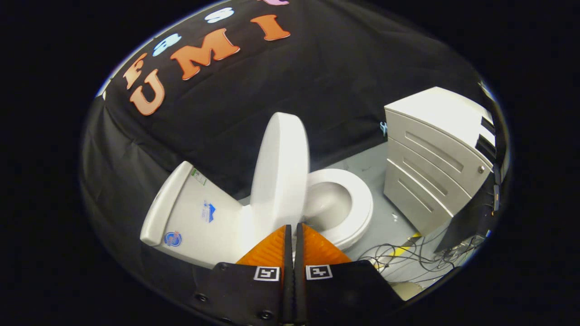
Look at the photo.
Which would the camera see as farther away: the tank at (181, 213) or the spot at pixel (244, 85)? The spot at pixel (244, 85)
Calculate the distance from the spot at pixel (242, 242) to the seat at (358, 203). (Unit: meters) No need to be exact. 0.43 m
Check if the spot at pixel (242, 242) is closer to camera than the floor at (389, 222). Yes
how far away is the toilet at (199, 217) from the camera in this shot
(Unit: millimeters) 374 mm
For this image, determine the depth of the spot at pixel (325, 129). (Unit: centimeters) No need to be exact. 109 cm
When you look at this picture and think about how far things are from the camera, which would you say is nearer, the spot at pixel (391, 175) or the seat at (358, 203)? The seat at (358, 203)
